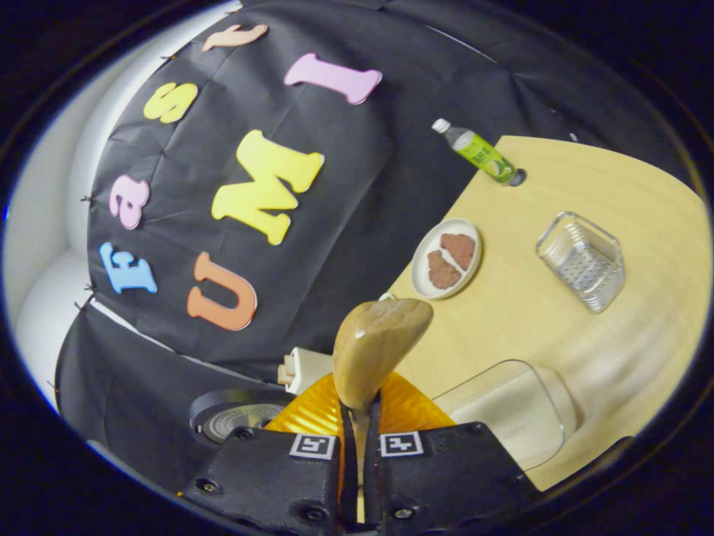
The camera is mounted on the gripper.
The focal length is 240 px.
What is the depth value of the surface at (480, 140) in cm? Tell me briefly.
Its depth is about 35.9 cm.

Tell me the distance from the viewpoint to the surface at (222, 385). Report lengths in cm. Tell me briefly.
Maybe 85.0 cm.

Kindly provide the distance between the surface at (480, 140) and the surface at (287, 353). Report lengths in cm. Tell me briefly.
My estimate is 106.4 cm.

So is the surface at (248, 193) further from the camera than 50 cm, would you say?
Yes

